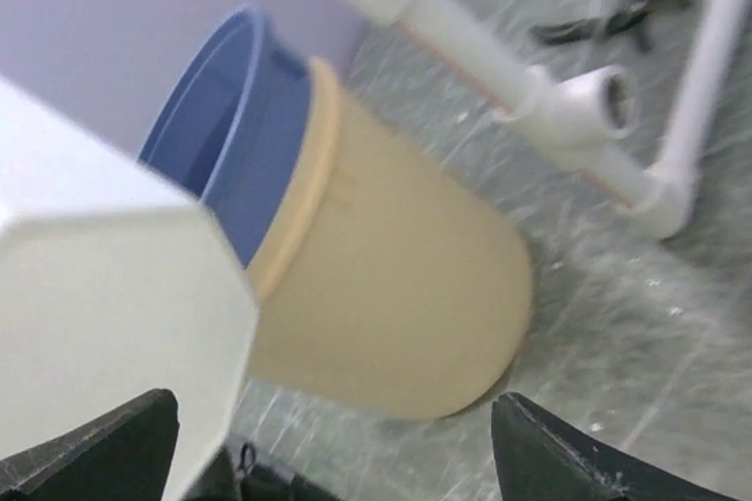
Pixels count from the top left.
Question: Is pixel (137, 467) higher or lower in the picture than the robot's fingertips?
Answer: lower

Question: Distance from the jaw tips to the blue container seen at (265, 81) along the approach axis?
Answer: 23.8 cm

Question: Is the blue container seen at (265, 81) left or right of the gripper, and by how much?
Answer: 4.6 cm to the left

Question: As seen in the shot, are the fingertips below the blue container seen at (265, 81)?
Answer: yes

